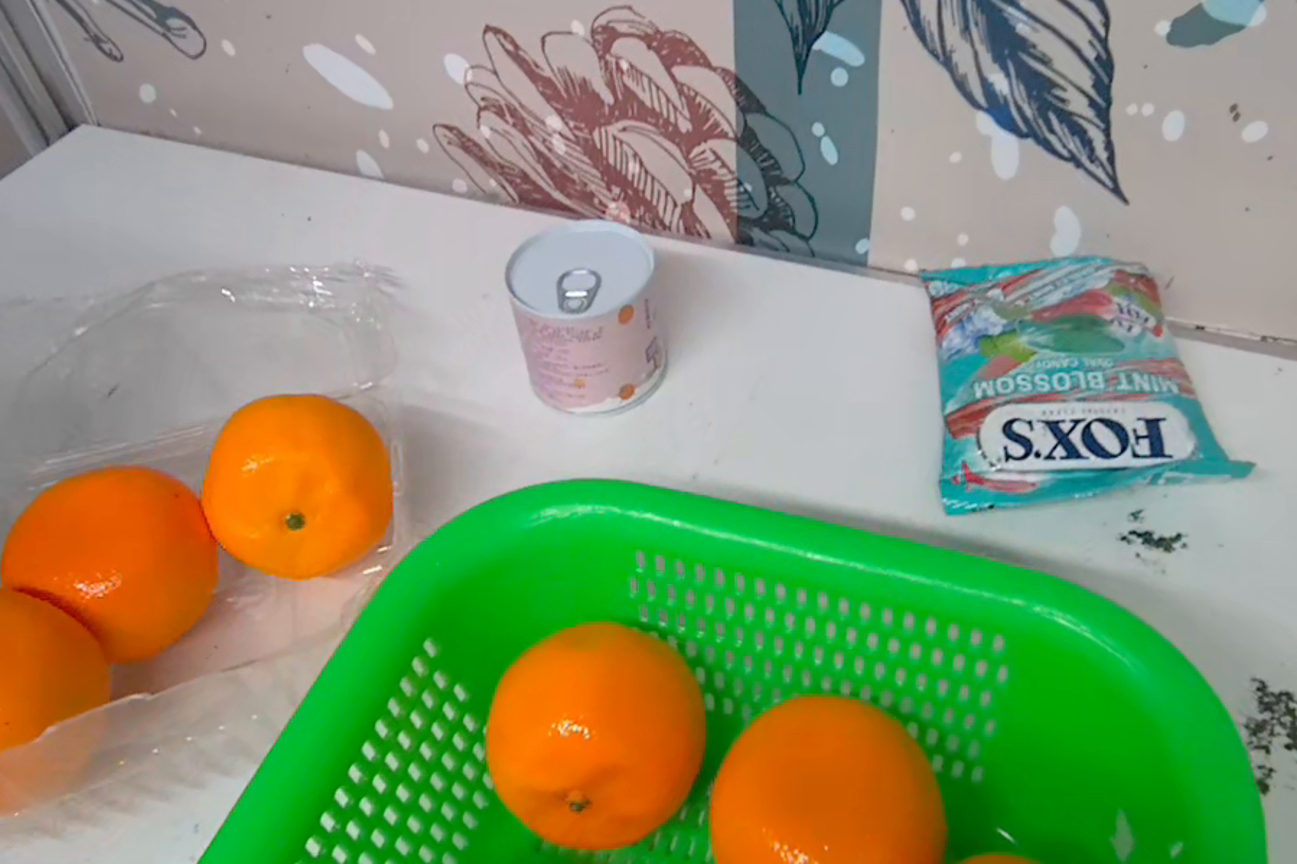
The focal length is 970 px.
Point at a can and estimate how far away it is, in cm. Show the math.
Pixel: (576, 276)
Endpoints: (575, 222), (595, 413)
Size in the image = √((595 - 575)² + (413 - 222)²) = 192 px
Actual size ≈ 9.3 cm
Distance = focal length × actual size / size in the image = 970 × 9.3 / 192 = 47.0 cm
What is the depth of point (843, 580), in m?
0.32
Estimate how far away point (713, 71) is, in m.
0.57
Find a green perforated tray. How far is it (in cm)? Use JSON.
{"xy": [1087, 750], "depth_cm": 30.7}
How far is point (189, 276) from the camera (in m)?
0.59
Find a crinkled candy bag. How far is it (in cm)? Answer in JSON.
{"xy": [1066, 390], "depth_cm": 45.8}
